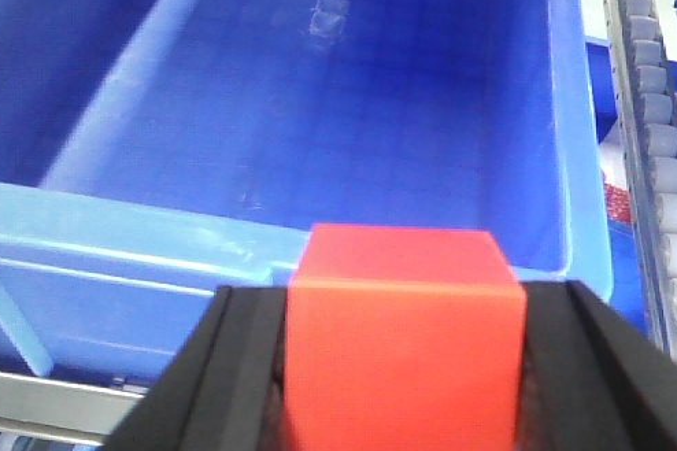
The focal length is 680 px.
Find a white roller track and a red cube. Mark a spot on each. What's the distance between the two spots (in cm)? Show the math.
White roller track: at (657, 155), depth ≈ 54.4 cm
Red cube: at (403, 366), depth ≈ 9.2 cm
Gap across the image ≈ 20.9 cm
Depth gap = 54.4 - 9.2 = 45.2 cm
Distance = √(gap across the image² + depth gap²) = √(20.9² + 45.2²) = 49.8 cm
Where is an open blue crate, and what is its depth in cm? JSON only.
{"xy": [122, 228], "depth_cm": 23.6}
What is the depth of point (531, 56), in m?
0.384
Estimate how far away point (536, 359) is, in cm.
11.0
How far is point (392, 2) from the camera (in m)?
0.626
